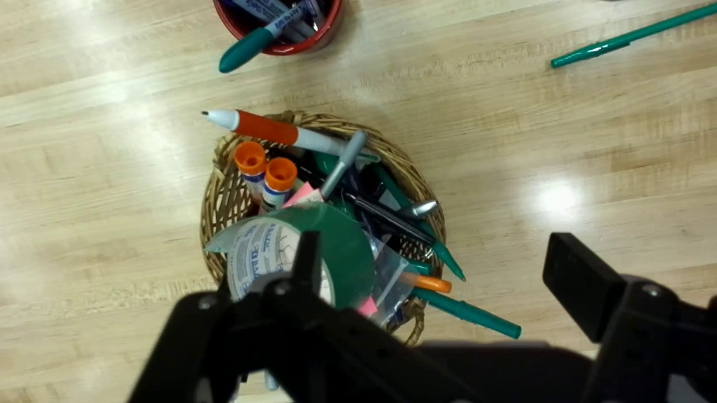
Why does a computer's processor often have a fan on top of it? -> The fan carries heat away so that the processor doesn't overheat.
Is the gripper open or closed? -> The gripper is open, with a wide gap between its two black fingers.
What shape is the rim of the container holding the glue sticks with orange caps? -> Its rim is roughly round.
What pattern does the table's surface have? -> The table has a light wood-grain pattern.
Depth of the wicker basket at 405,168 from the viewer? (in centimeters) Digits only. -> 26.8
